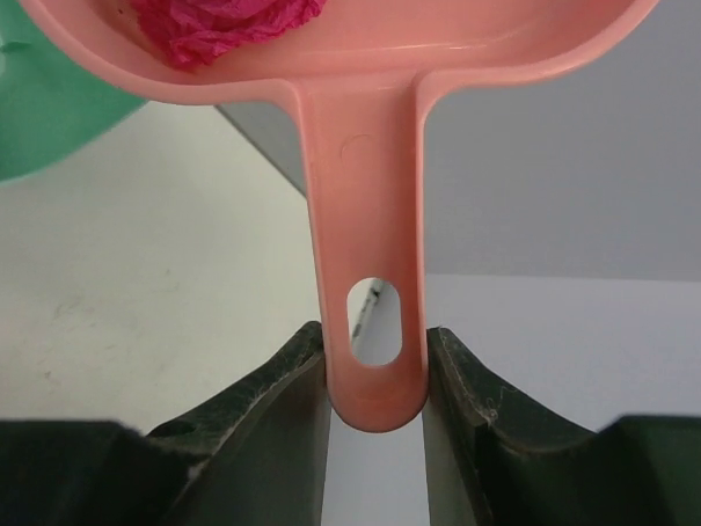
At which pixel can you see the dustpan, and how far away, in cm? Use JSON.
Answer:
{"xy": [362, 216], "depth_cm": 11.8}

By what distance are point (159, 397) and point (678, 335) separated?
51.6 centimetres

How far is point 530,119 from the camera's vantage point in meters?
0.40

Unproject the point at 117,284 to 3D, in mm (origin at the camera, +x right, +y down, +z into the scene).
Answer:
(-202, 19, 451)

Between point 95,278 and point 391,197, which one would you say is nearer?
point 391,197

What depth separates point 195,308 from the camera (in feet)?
1.67

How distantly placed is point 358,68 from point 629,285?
534mm

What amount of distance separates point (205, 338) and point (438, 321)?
12.20 inches

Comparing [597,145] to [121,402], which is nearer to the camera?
[597,145]

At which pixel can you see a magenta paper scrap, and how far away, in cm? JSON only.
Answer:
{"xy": [223, 13], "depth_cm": 12.5}

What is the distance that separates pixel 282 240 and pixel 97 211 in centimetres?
20.7

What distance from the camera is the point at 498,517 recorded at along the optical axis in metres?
0.06

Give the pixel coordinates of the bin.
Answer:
(2, 111)

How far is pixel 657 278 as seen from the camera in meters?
0.52

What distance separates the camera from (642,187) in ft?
1.37

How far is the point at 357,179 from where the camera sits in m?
0.12

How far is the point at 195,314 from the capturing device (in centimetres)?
50.9

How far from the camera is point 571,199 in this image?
1.534ft

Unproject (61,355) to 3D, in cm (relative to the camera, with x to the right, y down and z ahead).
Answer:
(-23.1, 7.4, 41.8)

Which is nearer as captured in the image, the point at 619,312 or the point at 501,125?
the point at 501,125
